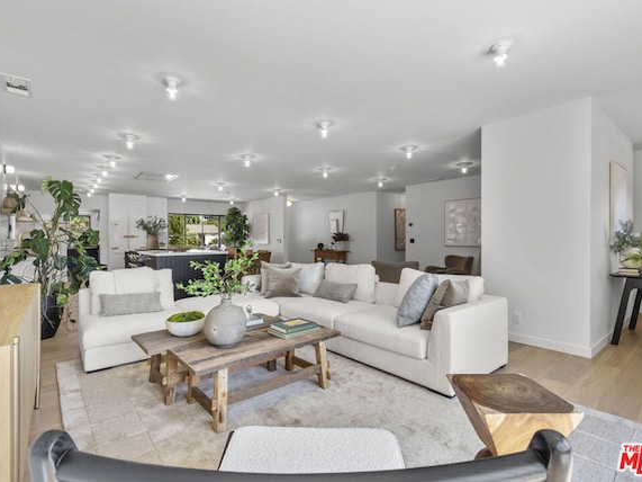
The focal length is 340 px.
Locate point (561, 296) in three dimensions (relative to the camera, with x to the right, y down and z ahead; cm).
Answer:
(242, 56, 345)

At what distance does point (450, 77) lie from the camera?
276 centimetres

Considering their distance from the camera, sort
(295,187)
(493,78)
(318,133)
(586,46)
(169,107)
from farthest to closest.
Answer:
(295,187) → (318,133) → (169,107) → (493,78) → (586,46)

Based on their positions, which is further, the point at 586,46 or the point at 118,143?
the point at 118,143

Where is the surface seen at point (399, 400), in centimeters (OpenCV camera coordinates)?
(57, 117, 247)

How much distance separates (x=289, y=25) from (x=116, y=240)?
906 cm

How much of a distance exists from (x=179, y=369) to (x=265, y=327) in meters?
0.78

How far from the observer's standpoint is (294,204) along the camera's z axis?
11.7m

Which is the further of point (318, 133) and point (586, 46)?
point (318, 133)

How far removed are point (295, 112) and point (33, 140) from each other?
140 inches

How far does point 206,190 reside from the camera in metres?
8.91

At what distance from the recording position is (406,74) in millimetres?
2721

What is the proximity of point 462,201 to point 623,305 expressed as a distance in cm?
381

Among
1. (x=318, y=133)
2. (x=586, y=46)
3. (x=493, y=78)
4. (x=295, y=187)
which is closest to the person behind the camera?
(x=586, y=46)

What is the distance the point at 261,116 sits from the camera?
11.9 ft

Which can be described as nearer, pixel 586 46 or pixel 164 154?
pixel 586 46

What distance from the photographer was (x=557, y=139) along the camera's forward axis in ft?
11.3

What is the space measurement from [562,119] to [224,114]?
3.43 m

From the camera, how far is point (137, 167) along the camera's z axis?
595 cm

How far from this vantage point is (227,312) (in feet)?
7.69

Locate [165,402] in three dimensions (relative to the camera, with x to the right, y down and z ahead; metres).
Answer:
(-1.11, 1.15, 2.36)

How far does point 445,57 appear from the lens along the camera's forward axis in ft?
8.09

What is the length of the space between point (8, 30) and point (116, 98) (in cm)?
102
